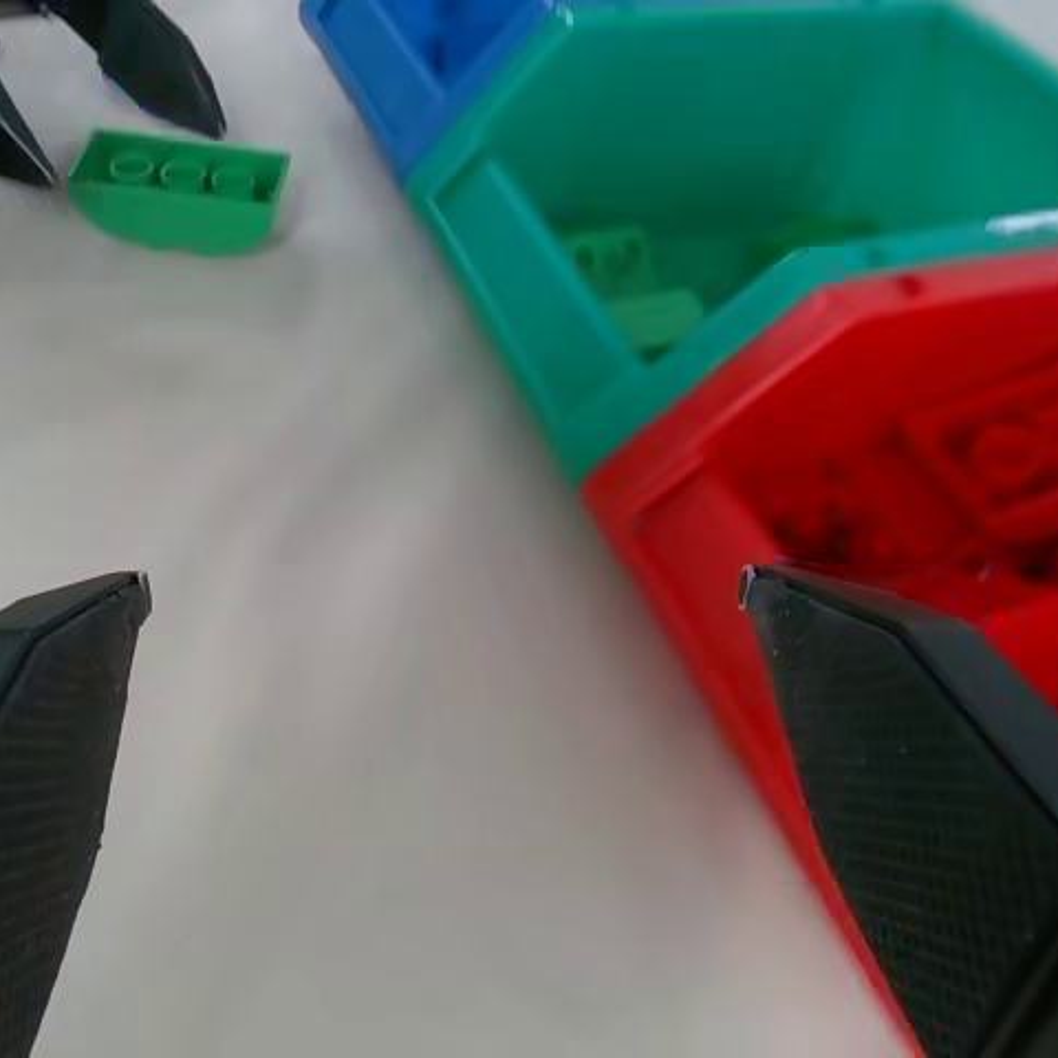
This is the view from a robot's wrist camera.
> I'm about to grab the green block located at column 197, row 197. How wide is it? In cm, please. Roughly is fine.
3 cm
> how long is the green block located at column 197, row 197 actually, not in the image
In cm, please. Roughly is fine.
6 cm
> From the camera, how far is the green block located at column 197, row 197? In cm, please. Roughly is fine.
25 cm
